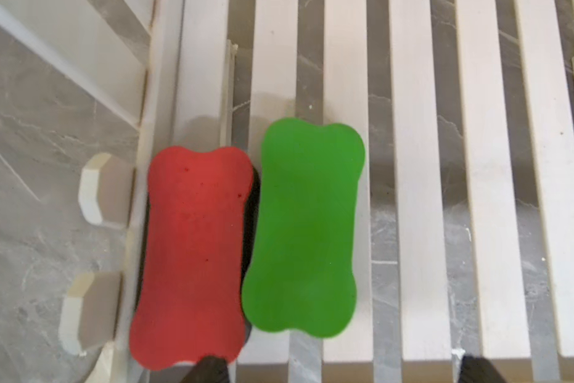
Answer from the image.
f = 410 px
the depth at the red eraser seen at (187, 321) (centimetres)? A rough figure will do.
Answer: About 14 cm.
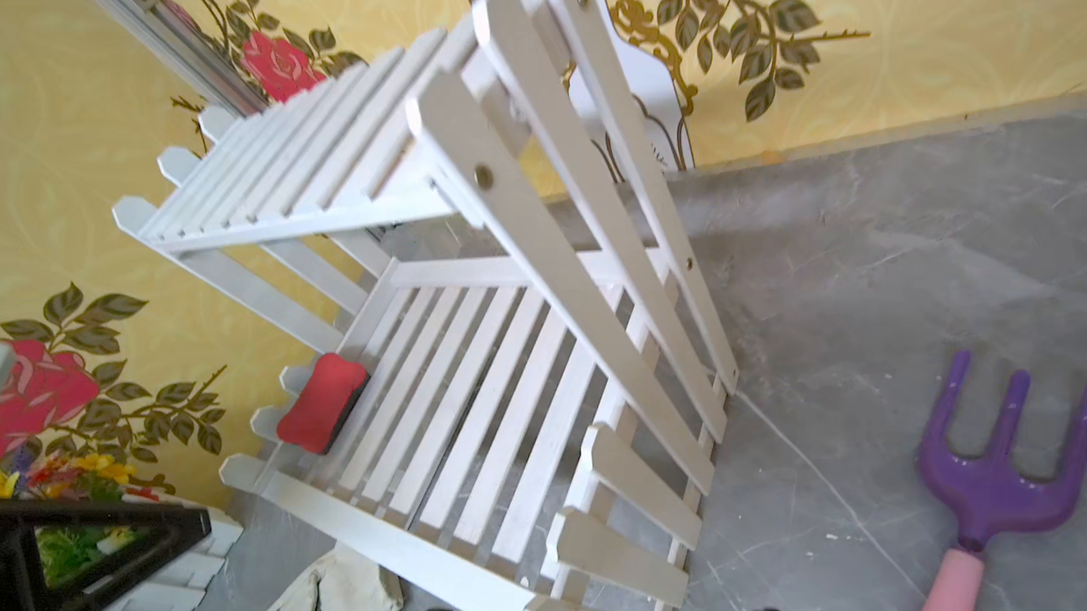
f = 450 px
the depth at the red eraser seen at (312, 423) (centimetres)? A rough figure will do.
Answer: About 34 cm.
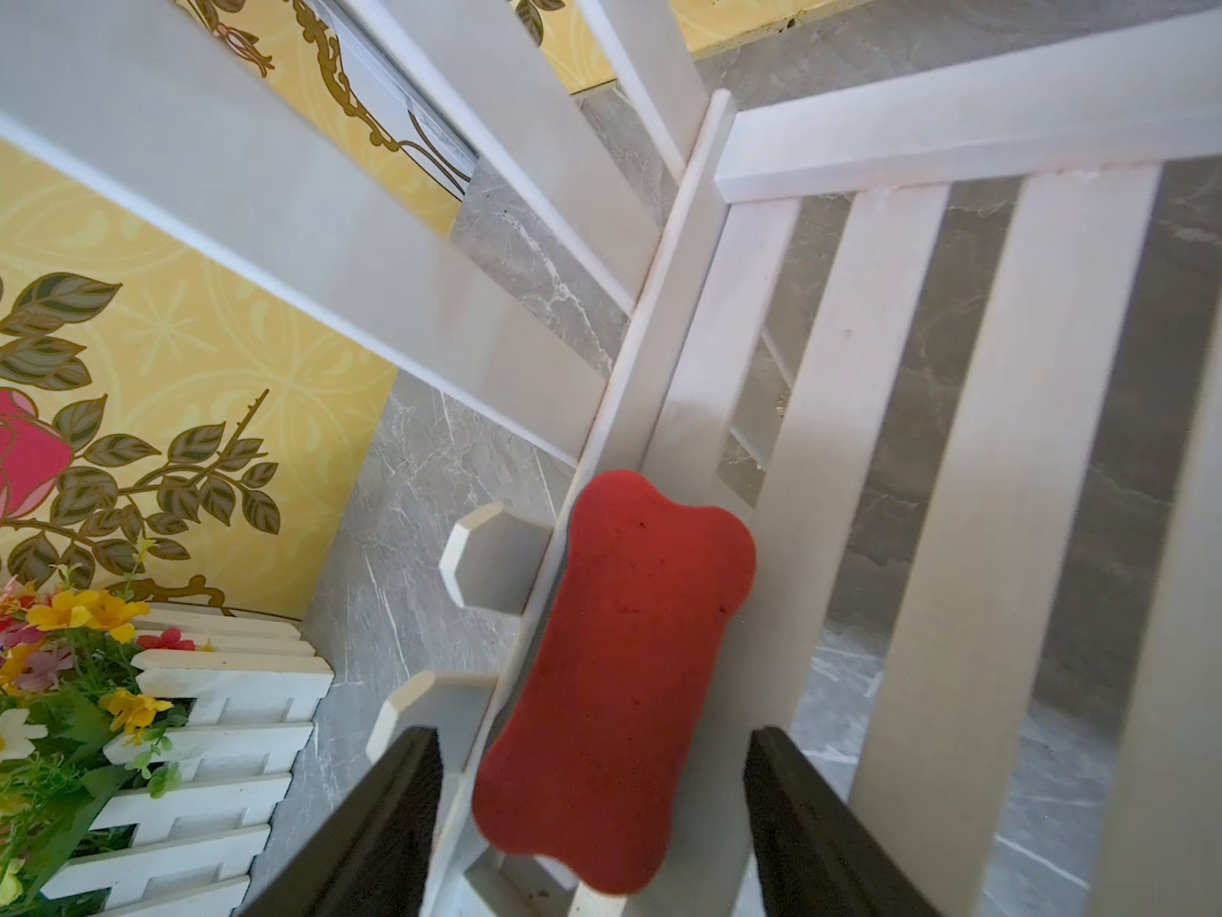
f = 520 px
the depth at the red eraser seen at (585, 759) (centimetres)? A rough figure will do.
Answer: About 10 cm.
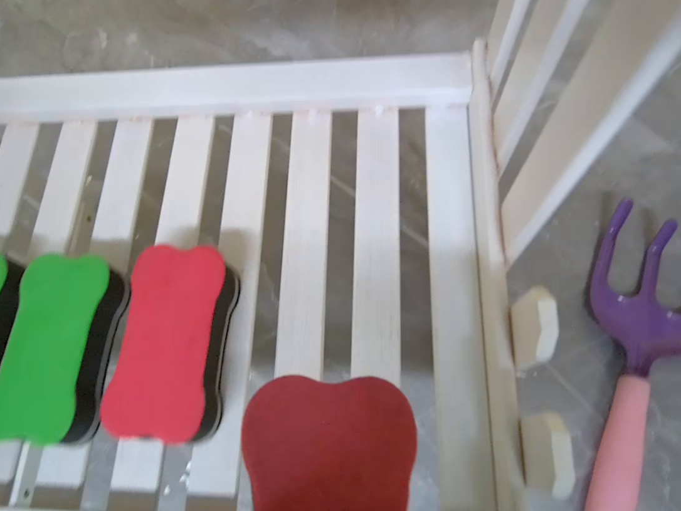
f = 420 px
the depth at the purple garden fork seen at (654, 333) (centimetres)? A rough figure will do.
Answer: About 28 cm.
